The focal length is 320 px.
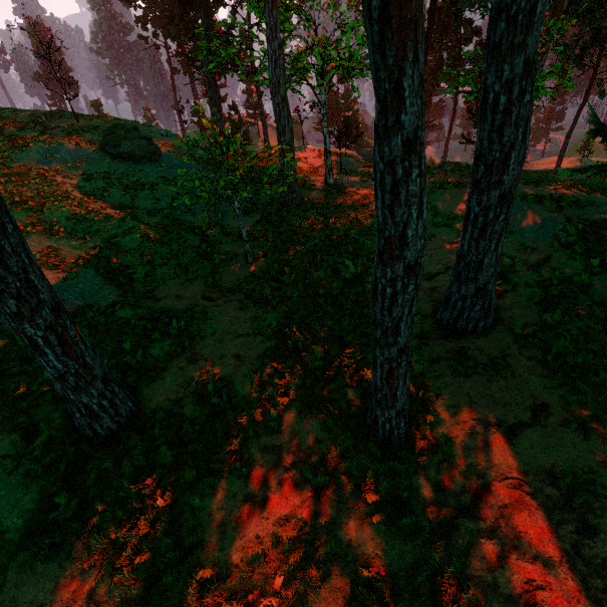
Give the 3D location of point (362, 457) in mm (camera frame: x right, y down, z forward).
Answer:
(1067, 2767, 5801)

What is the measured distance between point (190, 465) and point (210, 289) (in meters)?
6.84

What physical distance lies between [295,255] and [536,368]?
30.2 feet

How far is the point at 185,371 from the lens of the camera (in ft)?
26.5

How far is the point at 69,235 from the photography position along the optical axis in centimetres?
1287

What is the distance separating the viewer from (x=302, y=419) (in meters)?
6.63

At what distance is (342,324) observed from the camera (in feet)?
29.3

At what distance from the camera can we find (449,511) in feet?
15.9

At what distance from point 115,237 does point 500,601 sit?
15.0 meters

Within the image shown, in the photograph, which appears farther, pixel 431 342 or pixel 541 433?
pixel 431 342

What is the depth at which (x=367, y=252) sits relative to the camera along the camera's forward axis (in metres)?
13.1

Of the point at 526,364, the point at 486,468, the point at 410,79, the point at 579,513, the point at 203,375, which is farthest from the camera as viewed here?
the point at 203,375

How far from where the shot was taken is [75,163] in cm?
1744

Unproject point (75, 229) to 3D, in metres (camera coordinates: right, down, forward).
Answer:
(-9.29, -3.03, 13.09)

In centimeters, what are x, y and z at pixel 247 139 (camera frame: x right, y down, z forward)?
(-697, -2028, 3973)

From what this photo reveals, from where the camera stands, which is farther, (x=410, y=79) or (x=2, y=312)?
(x=2, y=312)

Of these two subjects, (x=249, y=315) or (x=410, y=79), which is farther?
(x=249, y=315)

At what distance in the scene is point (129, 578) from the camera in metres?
4.59

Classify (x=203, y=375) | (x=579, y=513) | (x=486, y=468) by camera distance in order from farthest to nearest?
(x=203, y=375)
(x=486, y=468)
(x=579, y=513)

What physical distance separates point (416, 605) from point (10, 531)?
6255 millimetres

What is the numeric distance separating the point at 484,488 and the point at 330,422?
2713mm

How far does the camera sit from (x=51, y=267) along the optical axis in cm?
1100

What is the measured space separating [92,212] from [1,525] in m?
12.0
